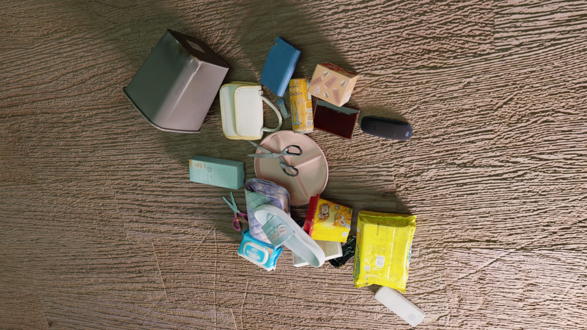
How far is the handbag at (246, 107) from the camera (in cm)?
120.3
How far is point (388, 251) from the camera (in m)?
1.138
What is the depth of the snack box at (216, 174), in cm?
130.9
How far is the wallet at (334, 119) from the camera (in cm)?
114.2
